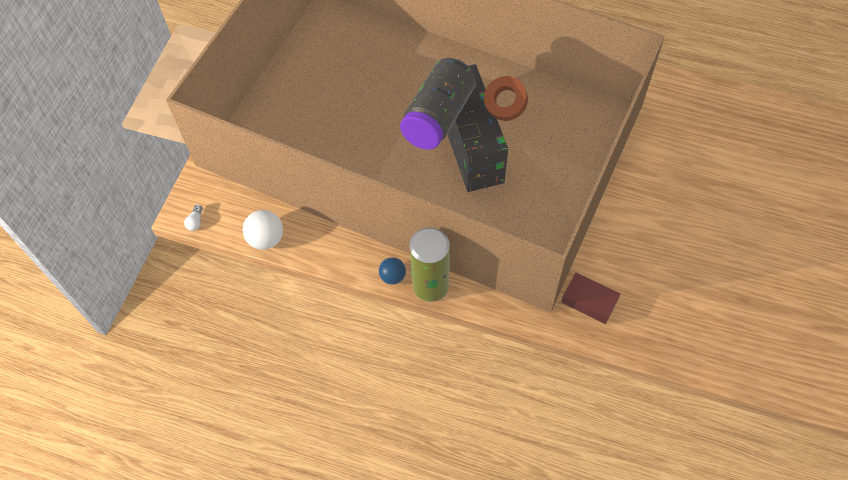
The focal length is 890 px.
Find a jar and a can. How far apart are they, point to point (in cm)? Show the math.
Jar: at (438, 103), depth ≈ 124.0 cm
Can: at (430, 264), depth ≈ 117.9 cm
Difference in the image plane ≈ 22.2 cm
Depth difference = 124.0 - 117.9 = 6.1 cm
Total distance = √(difference in the image plane² + depth difference²) = √(22.2² + 6.1²) = 23.0 cm
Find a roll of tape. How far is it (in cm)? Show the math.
Location: (497, 89)
Edges: (490, 83), (521, 113)
Apparent span = √((521 - 490)² + (113 - 83)²) = 43 px
Physical span ≈ 6.5 cm
Distance from the camera = focal length × physical span / apparent span = 890 × 6.5 / 43 = 134.5 cm
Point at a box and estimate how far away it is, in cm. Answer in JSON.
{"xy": [478, 142], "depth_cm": 129.8}
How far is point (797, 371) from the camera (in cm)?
123.0
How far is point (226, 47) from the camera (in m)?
1.350
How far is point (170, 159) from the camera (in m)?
2.055
